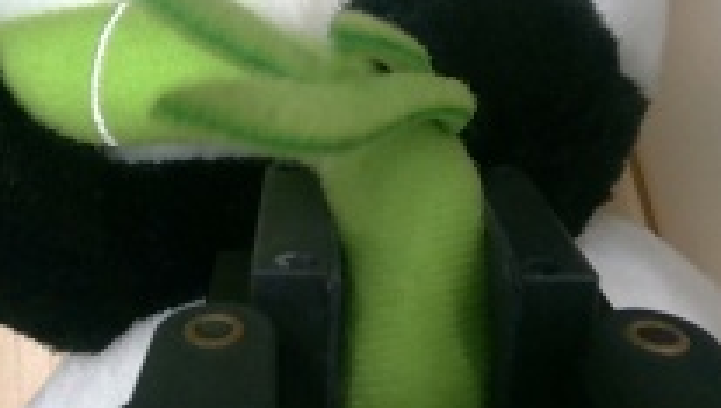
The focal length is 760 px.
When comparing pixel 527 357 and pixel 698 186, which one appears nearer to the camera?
pixel 527 357

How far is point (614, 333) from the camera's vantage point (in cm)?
7.2

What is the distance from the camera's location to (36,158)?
9.2 cm

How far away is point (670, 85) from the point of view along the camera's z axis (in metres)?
0.22

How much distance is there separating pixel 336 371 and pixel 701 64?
0.598ft

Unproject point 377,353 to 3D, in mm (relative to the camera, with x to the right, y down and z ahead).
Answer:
(2, 16, 82)

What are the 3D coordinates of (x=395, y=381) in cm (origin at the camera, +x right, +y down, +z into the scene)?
(0.4, 1.9, 8.1)

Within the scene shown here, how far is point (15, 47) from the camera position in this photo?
0.08 meters

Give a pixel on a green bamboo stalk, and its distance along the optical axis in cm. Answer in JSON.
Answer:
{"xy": [273, 95], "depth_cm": 8.2}

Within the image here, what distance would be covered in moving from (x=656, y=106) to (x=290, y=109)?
0.536 ft

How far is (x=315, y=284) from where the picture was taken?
0.07m

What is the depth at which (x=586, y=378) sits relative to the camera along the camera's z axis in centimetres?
7.1

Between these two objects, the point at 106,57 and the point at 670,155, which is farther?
the point at 670,155

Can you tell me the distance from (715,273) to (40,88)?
0.19m

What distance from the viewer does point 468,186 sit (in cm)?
9.0

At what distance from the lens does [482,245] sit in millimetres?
87
